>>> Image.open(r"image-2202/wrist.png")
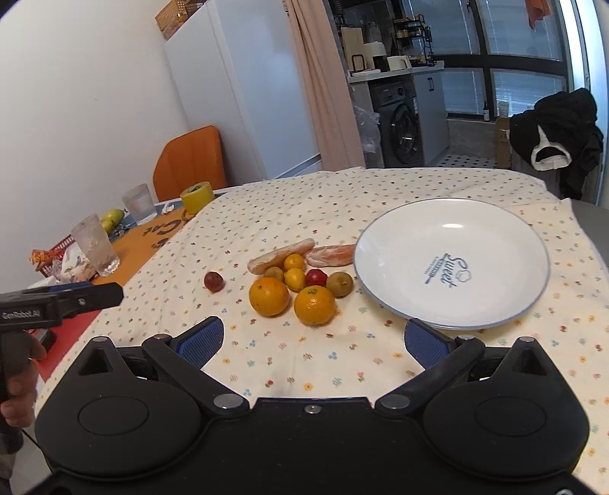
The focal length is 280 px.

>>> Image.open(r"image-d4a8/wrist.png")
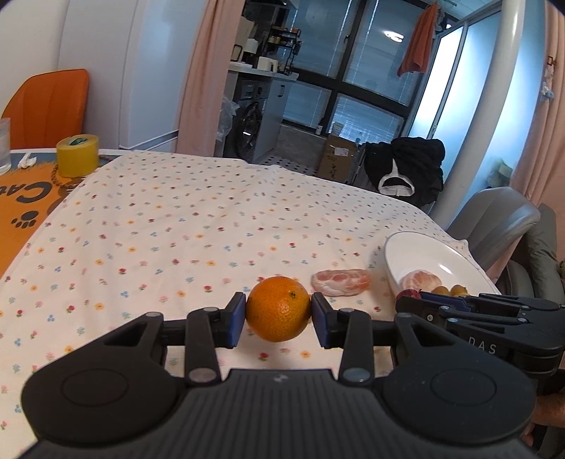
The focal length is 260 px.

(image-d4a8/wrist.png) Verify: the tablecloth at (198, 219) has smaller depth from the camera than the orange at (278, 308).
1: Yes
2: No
2
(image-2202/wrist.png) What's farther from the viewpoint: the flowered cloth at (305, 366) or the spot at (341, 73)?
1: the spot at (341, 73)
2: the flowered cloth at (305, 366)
1
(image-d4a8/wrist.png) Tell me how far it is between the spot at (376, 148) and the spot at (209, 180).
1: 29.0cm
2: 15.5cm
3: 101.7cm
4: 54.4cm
3
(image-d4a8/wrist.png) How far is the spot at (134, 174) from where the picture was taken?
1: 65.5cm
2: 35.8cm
2
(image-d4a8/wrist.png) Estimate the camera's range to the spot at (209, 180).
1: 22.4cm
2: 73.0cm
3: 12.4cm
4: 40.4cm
4
